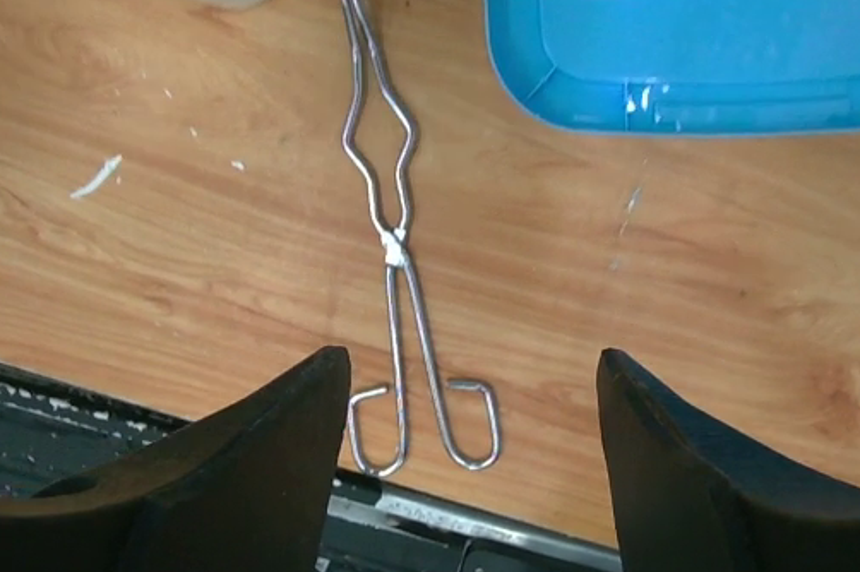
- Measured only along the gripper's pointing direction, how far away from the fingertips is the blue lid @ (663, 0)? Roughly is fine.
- 20 cm.
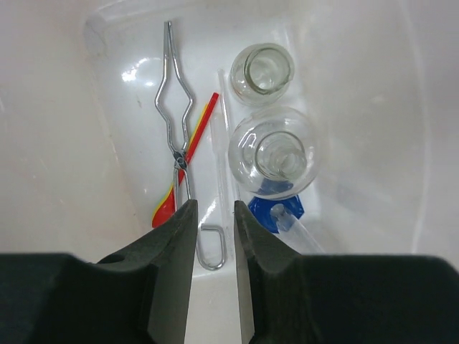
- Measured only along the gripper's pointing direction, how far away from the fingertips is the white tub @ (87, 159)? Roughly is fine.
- 10 cm.
